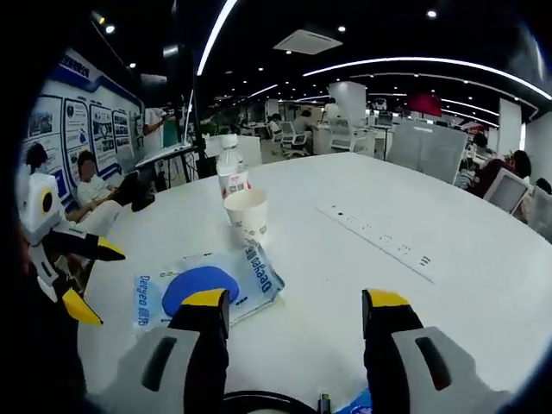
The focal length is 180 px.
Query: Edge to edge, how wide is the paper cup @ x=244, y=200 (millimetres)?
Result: 58 mm
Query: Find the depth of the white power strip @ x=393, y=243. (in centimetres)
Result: 29.5 cm
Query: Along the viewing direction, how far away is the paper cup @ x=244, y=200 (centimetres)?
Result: 31.0 cm
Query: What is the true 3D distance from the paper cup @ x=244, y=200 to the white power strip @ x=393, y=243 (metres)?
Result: 0.280 m
